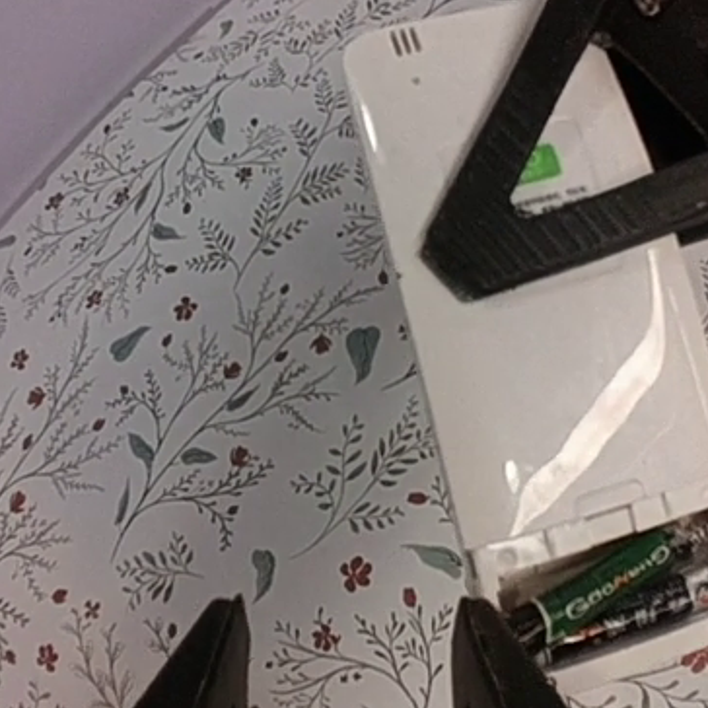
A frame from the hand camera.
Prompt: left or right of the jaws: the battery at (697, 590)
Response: right

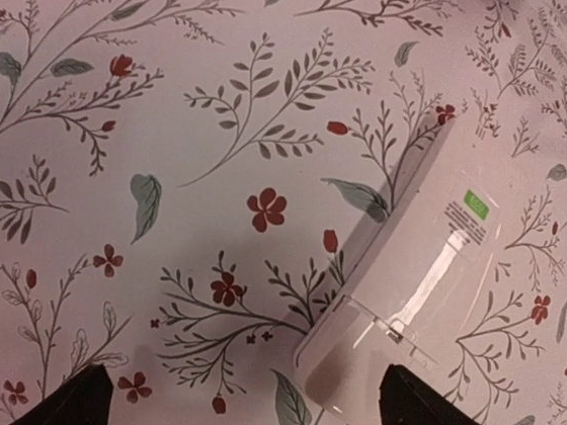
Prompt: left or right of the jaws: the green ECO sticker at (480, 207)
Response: right

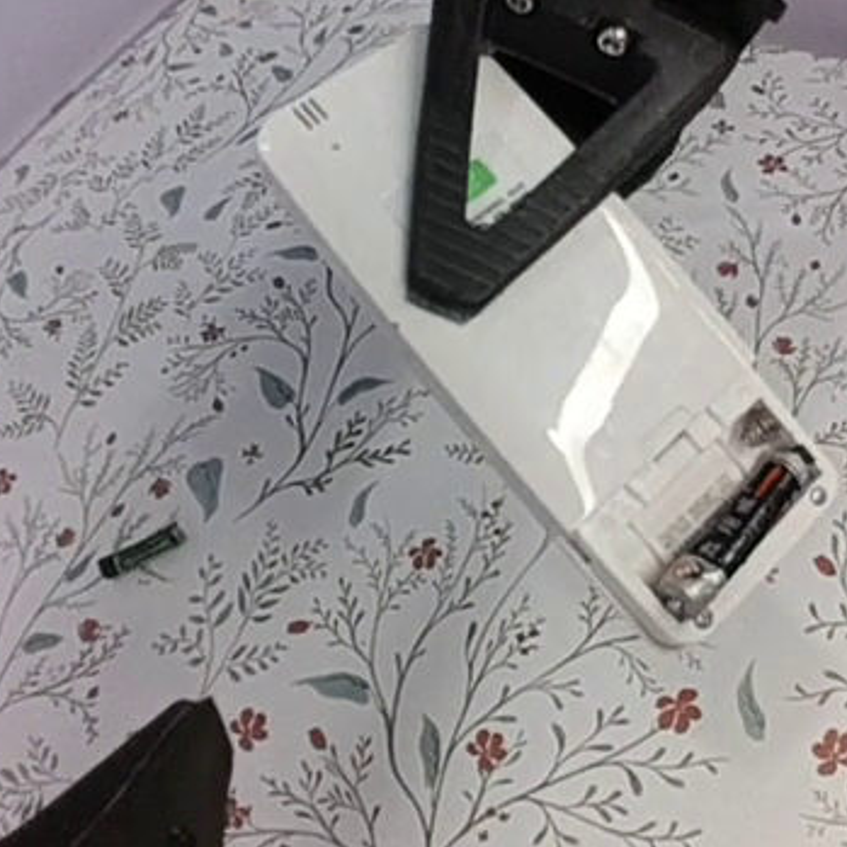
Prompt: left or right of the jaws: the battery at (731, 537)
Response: right

